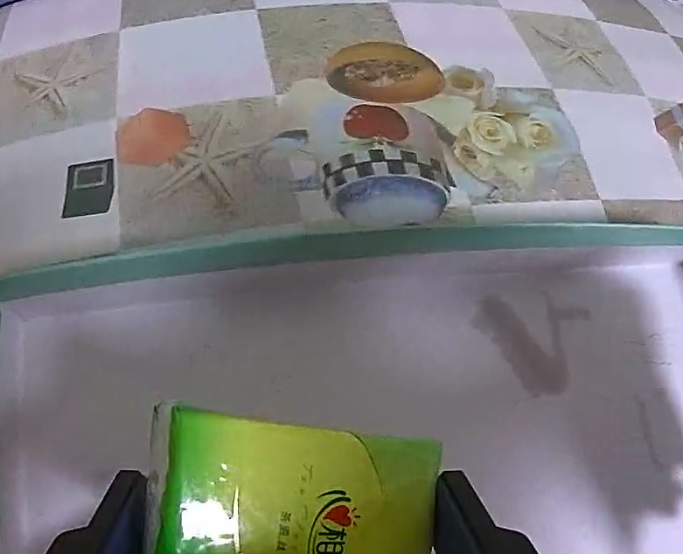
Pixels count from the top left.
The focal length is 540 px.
Prompt: What's the as-the-crow-flies distance from the surface at (x=360, y=497) to the surface at (x=403, y=212)? In cm, please.
Response: Looks like 12.3 cm.

Prompt: whats closer to the camera the surface at (x=547, y=119) or the surface at (x=325, y=303)
Response: The surface at (x=325, y=303), by the look of it.

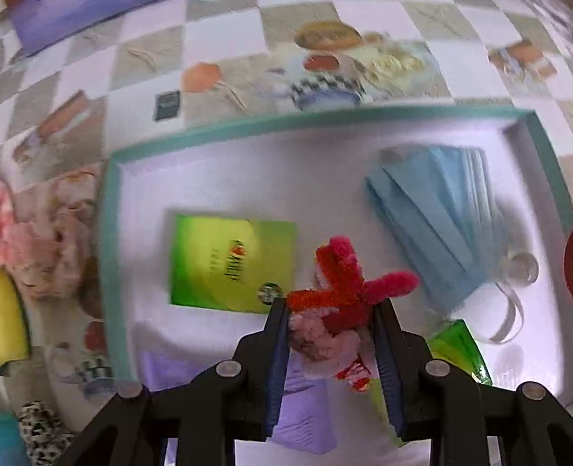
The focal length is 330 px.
Prompt: What's the as-the-crow-flies distance from the surface at (x=93, y=152) to the surface at (x=218, y=30)? In cm, please.
Response: Looks like 14.1 cm.

Prompt: whats closer to the camera the surface at (x=221, y=24) or the surface at (x=114, y=280)
Response: The surface at (x=114, y=280), by the look of it.

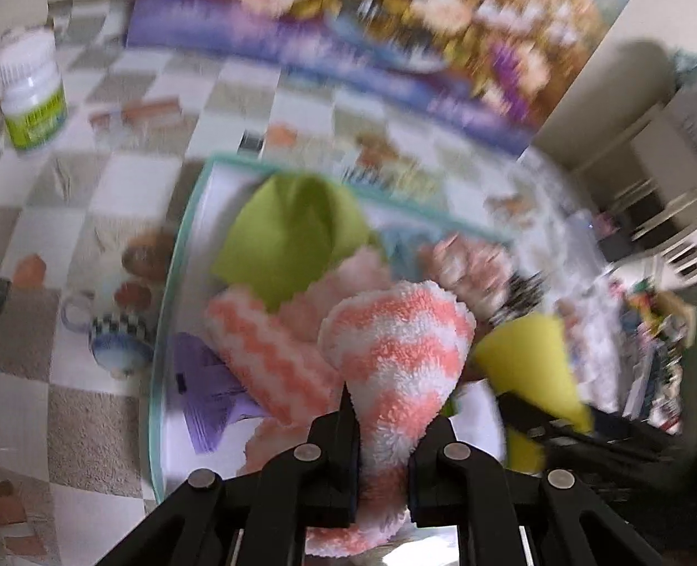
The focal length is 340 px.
Prompt: What's the as-the-crow-flies distance from the surface at (x=606, y=208) to the surface at (x=349, y=320)? In cm, please.
Response: Looks like 97.8 cm.

Prompt: whats closer to the camera the surface at (x=160, y=224) or the surface at (x=349, y=320)
Response: The surface at (x=349, y=320), by the look of it.

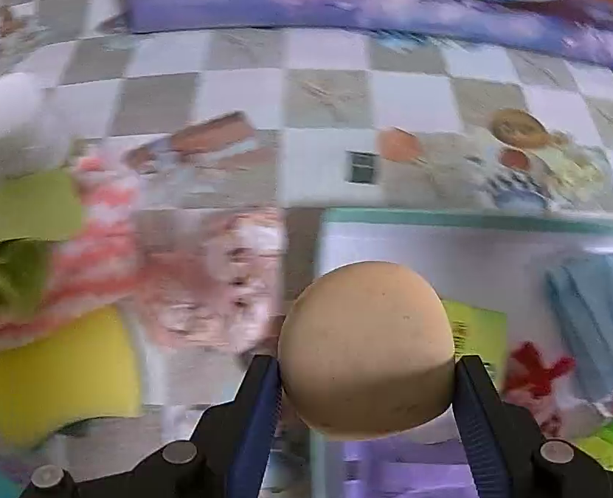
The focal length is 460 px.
Prompt: What's the as-the-crow-flies distance from the surface at (x=507, y=257) to the surface at (x=375, y=476)? In cm, please.
Response: Looks like 16.4 cm.

Prompt: whats closer to the camera the surface at (x=181, y=170) or the surface at (x=375, y=476)
Response: The surface at (x=375, y=476), by the look of it.

